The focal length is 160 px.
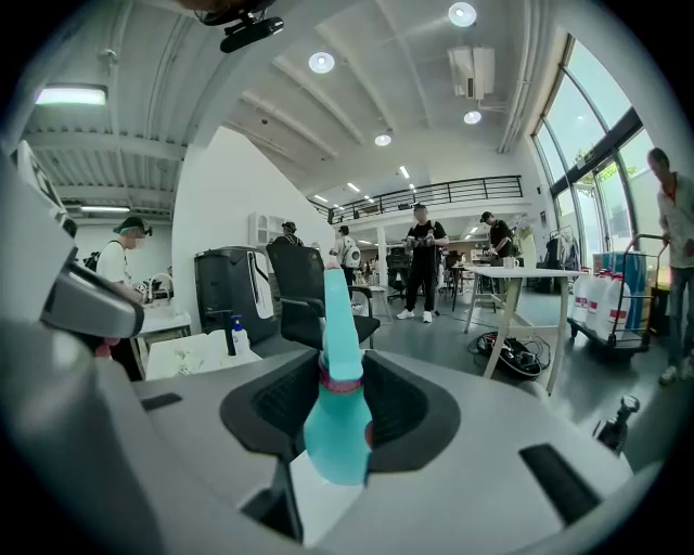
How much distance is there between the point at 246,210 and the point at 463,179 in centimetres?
620.4

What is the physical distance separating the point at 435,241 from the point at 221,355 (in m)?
2.191

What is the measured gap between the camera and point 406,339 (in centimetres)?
160.5

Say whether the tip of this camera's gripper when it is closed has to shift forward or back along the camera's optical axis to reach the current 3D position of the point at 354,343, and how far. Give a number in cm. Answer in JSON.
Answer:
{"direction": "back", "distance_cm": 1.9}

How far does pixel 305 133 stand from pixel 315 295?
6.275 m

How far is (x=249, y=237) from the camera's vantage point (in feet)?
8.911

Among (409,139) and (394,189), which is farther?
(394,189)

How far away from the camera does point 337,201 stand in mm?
7172

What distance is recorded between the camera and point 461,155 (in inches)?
159.86

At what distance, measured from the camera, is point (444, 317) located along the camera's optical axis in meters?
2.139

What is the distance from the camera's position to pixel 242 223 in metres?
2.565

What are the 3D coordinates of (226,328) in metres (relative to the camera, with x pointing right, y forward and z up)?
(-0.456, 0.519, -0.205)

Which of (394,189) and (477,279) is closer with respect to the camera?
(477,279)

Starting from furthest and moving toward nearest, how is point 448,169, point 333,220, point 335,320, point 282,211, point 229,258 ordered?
point 333,220
point 448,169
point 282,211
point 229,258
point 335,320

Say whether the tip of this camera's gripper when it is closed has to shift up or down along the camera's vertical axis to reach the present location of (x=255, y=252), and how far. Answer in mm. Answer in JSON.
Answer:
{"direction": "up", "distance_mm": 301}

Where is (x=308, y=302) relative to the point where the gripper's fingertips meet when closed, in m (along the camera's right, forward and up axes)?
(-0.170, 0.629, -0.077)

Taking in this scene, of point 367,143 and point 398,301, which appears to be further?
point 367,143

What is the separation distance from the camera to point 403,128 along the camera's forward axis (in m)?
4.462

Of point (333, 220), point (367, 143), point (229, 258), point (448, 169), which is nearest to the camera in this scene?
point (229, 258)

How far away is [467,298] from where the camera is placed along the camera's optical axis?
2.994 m

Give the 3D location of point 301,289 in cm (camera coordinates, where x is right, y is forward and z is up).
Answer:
(-28.7, 101.8, -9.8)

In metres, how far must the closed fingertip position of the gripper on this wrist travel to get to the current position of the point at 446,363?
1.420

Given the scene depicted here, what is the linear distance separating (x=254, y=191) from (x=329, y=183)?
4.445 meters

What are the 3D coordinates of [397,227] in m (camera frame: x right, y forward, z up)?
(1.816, 5.643, 1.717)

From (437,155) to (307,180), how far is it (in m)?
5.369

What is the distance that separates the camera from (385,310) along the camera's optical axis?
2.693 metres

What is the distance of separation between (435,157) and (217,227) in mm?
6456
